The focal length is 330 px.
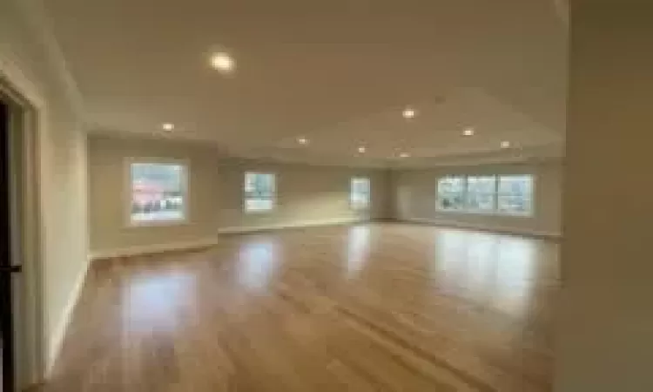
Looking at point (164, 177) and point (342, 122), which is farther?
point (164, 177)

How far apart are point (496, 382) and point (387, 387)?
0.77 m

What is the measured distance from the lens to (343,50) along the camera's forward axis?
2.66 meters

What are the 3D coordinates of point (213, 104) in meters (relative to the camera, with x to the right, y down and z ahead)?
(-1.49, -1.22, 4.35)

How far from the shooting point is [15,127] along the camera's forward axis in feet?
7.14

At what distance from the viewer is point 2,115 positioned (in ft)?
7.15

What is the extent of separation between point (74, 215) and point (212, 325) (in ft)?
7.94

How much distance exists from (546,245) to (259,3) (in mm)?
8651

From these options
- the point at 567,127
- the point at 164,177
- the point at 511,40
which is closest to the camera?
the point at 567,127

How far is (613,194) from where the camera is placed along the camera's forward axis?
1.21 metres

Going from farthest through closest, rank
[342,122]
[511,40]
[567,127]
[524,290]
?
1. [342,122]
2. [524,290]
3. [511,40]
4. [567,127]

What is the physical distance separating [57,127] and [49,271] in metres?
1.36

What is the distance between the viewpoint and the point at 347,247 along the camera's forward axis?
7.51 m

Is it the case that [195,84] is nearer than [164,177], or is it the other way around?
[195,84]

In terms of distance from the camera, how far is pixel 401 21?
2180mm

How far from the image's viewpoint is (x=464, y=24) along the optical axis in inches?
86.6

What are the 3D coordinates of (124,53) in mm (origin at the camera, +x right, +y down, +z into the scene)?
(-1713, -1204, 2777)

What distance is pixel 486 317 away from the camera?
3.46 meters

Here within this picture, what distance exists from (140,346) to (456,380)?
254 centimetres

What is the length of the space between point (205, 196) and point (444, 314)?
19.3ft

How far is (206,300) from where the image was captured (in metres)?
3.94

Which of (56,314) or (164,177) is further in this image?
(164,177)

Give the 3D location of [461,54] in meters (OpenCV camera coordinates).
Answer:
(1.10, -1.15, 2.67)
